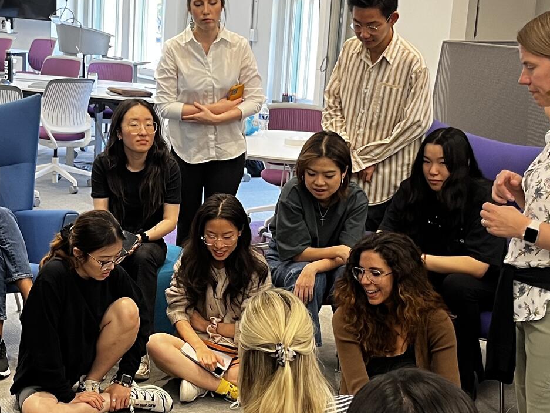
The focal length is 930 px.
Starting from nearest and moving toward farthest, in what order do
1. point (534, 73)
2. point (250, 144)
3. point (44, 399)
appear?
point (534, 73) < point (44, 399) < point (250, 144)

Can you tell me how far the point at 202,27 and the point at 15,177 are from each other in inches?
46.6

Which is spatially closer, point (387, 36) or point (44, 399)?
point (44, 399)

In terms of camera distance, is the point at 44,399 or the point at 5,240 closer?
the point at 44,399

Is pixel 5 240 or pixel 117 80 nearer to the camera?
pixel 5 240

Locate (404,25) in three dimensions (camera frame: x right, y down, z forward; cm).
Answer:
(86, -123, 644)

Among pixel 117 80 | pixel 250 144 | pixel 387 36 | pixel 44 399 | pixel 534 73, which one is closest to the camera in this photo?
pixel 534 73

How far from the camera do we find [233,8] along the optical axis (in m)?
9.81

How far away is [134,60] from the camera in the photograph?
11697mm

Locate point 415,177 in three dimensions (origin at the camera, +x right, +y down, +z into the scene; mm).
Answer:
(570, -117, 3880)

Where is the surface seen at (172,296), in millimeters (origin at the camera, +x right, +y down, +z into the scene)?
(-425, 372, 3827)

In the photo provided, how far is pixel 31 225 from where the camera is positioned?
14.3 ft

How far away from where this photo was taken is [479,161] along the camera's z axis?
4148 millimetres

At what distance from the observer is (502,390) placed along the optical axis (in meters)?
3.68

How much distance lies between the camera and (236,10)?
9775 mm

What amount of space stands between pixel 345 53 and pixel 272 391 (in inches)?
98.4

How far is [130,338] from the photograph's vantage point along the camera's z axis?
137 inches

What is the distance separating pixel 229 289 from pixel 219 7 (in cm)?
129

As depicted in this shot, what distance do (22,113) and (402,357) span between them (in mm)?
2241

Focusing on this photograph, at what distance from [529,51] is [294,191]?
6.04 ft

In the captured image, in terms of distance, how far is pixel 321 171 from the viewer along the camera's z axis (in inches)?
152

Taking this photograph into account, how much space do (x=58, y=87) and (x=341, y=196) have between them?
3.81 meters

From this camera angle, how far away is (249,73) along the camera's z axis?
4.42m
